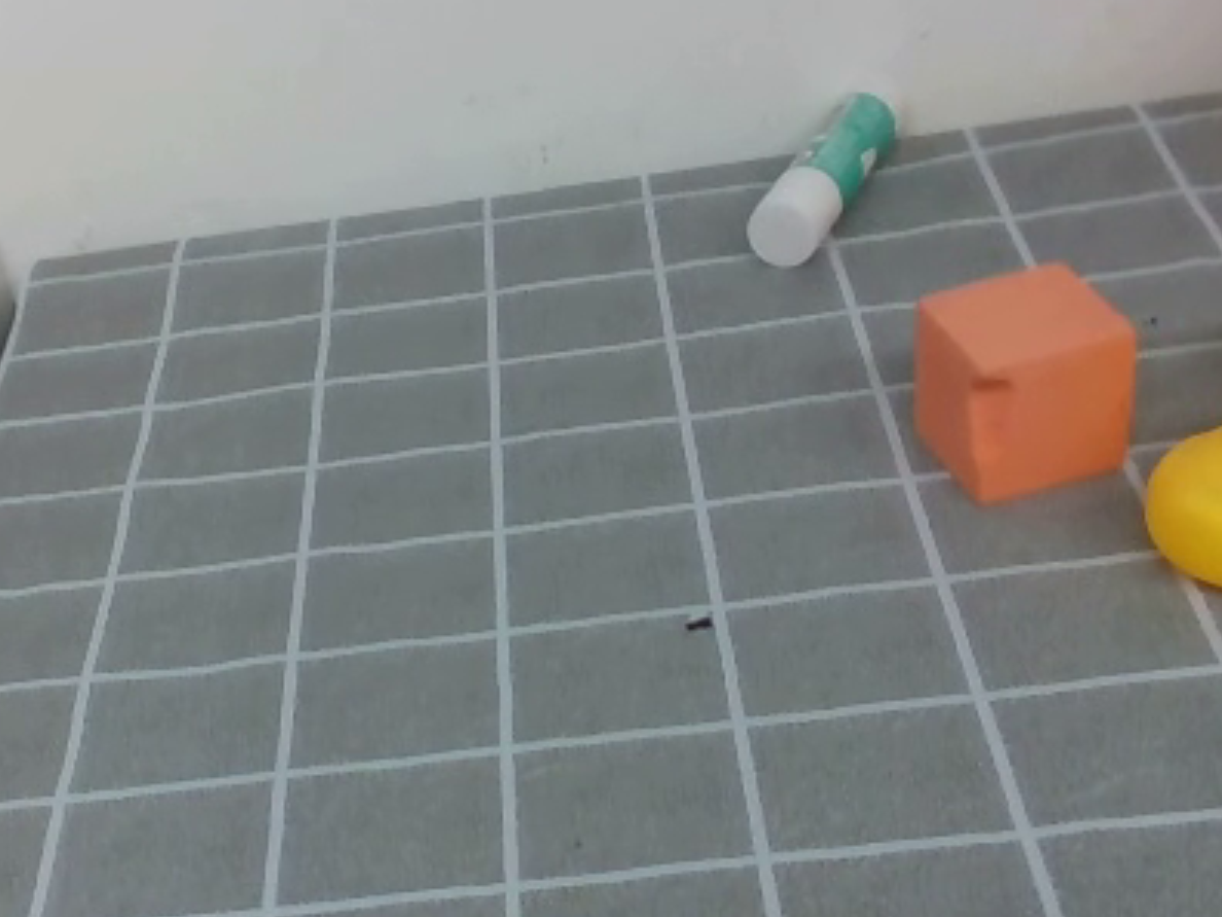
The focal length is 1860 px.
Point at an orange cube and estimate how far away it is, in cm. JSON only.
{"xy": [1022, 353], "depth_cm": 43.6}
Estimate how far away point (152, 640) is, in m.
0.47
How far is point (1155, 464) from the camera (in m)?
0.46
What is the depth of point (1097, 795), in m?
0.38
